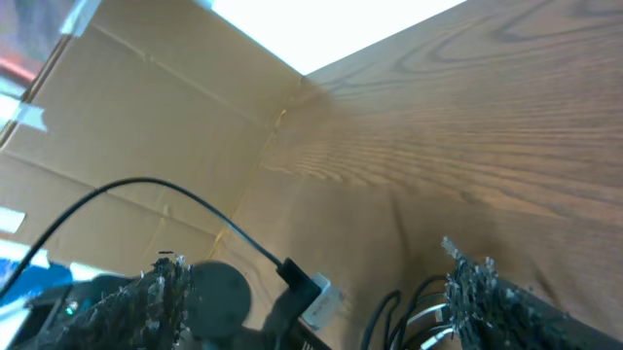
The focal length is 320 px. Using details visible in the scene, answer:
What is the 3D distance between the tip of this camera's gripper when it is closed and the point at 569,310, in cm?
25.2

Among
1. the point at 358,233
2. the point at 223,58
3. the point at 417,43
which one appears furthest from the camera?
the point at 223,58

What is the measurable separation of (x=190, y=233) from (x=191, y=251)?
56 millimetres

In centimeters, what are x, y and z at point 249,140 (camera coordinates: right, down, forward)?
(-19.0, -10.6, 102.1)

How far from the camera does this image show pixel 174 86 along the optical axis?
2.987 ft

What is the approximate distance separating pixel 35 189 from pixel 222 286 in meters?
0.84

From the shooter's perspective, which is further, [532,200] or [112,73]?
[112,73]

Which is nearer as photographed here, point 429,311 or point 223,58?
point 429,311

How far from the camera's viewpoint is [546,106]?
325 mm

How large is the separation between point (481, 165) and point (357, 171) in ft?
0.74

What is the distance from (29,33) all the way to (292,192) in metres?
0.76

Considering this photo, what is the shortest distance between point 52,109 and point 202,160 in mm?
390

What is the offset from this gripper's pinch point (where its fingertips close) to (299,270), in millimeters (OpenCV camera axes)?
(-9, 65, 228)

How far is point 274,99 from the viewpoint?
3.441ft

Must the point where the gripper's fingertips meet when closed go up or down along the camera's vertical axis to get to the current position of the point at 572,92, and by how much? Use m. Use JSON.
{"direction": "up", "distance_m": 0.114}

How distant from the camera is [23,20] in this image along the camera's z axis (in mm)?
768

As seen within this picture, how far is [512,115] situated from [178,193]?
860mm

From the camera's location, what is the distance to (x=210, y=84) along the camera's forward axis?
3.129ft

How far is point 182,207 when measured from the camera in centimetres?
94.8

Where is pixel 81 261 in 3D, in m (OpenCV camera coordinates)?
(-0.616, 0.239, 0.849)

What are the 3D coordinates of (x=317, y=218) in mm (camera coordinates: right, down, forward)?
(17, 84, 586)

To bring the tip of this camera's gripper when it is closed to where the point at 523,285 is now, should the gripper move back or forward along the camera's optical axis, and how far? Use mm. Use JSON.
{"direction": "forward", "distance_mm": 173}

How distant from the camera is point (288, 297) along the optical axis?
0.31m

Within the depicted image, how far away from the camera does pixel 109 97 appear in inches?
33.19

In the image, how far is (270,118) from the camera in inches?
41.18

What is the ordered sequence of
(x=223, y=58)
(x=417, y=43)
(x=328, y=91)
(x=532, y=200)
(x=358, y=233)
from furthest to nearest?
(x=223, y=58)
(x=328, y=91)
(x=417, y=43)
(x=358, y=233)
(x=532, y=200)
